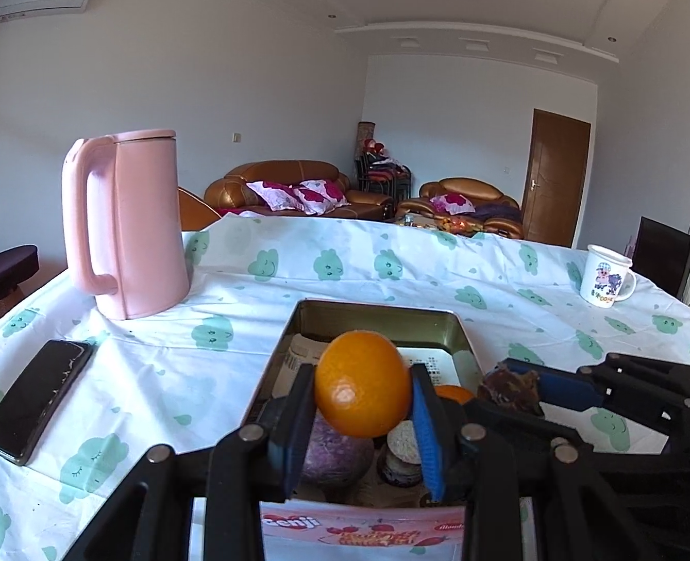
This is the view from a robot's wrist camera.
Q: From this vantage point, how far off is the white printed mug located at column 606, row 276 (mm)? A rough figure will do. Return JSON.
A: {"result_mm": 411}
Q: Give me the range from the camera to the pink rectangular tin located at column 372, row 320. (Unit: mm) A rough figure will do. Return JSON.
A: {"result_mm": 296}
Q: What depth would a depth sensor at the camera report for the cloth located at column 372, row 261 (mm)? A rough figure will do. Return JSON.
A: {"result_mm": 486}
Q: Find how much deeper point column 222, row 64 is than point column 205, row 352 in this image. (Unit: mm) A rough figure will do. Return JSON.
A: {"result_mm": 1957}
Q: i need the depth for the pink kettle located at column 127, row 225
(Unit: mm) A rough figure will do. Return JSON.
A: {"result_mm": 285}
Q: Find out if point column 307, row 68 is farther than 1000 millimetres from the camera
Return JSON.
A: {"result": true}
